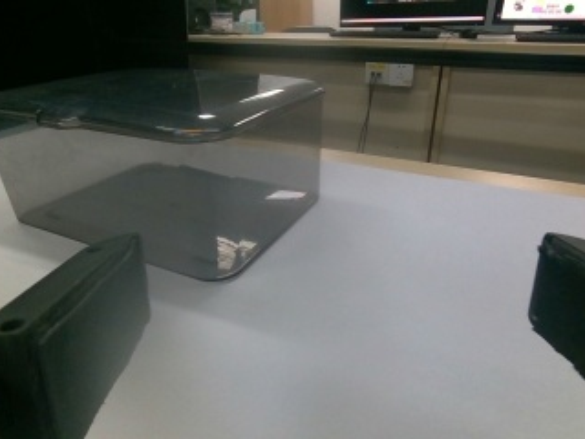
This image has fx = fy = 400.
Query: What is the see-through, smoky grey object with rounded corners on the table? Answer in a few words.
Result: A clear plastic box
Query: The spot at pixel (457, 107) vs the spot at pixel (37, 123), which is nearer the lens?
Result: The spot at pixel (37, 123).
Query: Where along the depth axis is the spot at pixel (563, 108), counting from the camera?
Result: Approximately 1.264 m.
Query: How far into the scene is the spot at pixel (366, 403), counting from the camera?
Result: Approximately 0.178 m.
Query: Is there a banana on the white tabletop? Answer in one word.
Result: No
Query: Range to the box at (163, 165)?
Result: Approximately 0.231 m.
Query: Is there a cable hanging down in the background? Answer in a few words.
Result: Yes, a dark cable
